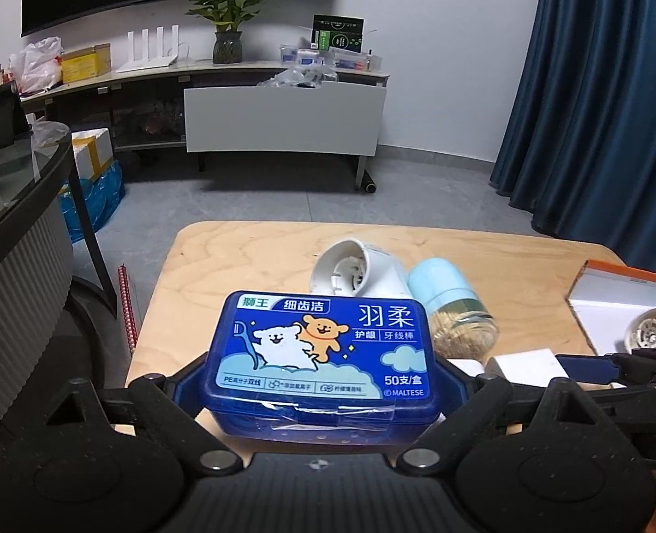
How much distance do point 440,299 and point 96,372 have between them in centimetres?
62.3

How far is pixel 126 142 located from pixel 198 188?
318 millimetres

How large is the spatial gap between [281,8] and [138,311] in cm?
117.0

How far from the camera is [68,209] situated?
0.753 meters

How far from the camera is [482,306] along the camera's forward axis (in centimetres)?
19.5

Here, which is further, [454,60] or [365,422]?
[454,60]

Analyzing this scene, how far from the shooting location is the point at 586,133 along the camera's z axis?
2.994 ft

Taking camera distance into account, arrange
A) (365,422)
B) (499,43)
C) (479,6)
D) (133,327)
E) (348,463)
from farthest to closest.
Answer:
(499,43) > (479,6) > (133,327) > (365,422) > (348,463)

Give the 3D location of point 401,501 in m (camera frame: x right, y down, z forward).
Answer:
(0.013, 0.039, 0.047)

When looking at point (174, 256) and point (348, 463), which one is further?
point (174, 256)

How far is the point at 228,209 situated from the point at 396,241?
82.5 cm

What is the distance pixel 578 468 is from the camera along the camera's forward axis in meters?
0.045

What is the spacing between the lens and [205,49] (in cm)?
106.2

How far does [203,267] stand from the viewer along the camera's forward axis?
25.2 centimetres

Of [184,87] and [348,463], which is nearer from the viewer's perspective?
[348,463]

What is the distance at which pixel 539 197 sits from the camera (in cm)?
125.1

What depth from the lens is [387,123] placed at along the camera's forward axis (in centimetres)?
141.8

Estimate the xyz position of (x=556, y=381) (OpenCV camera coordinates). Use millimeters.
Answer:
(69, 34, 83)

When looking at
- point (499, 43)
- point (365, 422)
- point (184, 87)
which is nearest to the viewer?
point (365, 422)

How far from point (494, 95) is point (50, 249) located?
5.497 ft

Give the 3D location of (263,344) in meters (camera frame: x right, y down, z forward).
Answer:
(-0.023, 0.028, 0.120)

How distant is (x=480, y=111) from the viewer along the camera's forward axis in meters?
1.376

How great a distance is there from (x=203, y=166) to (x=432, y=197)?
2.903ft
